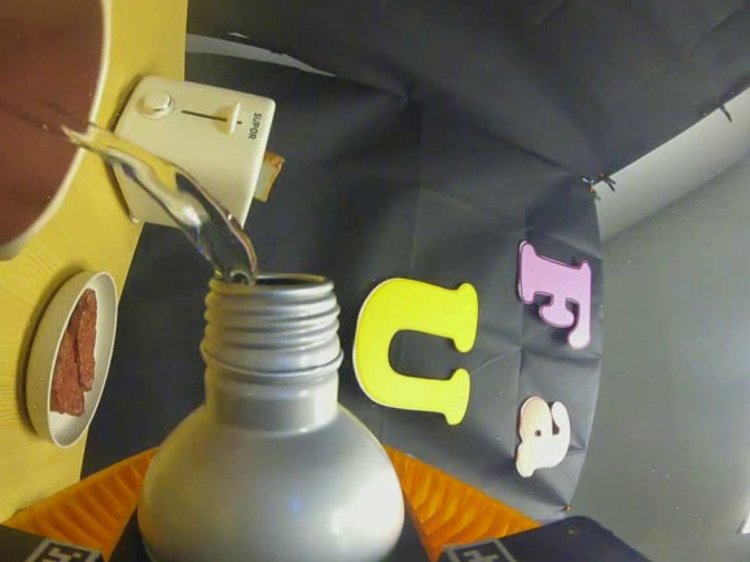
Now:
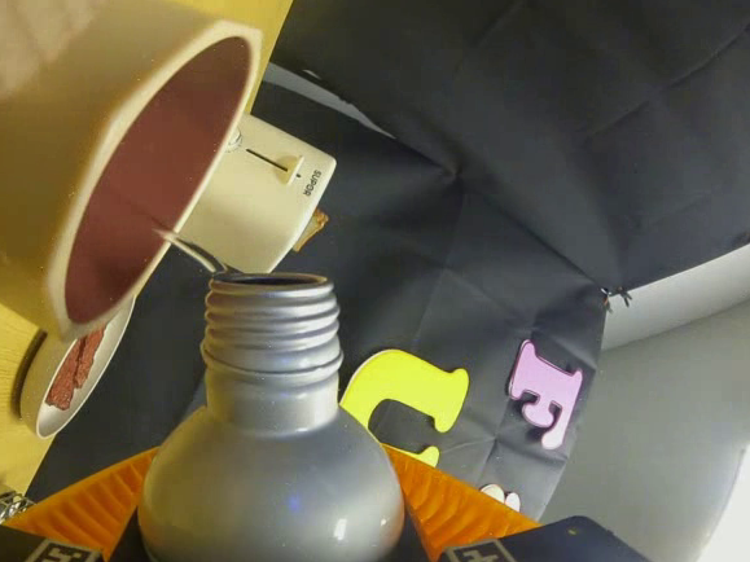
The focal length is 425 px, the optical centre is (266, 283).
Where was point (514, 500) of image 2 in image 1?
[561, 412]
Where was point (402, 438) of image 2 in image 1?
[426, 365]
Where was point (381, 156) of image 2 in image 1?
[327, 94]
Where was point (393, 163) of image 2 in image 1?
[340, 99]
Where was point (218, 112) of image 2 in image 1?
[84, 42]
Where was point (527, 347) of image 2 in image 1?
[526, 249]
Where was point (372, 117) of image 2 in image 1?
[308, 61]
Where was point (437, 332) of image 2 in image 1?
[431, 251]
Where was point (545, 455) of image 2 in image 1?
[577, 355]
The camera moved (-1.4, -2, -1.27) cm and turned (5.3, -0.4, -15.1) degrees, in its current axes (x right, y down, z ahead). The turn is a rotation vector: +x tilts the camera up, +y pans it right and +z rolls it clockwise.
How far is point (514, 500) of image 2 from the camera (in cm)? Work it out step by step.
Same point in image 1: (561, 412)
Lens distortion: too large to triangulate
Estimated depth ~ 83.6 cm
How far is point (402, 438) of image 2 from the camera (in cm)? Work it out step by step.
Same point in image 1: (426, 365)
Lens distortion: too large to triangulate
Estimated depth ~ 77.2 cm
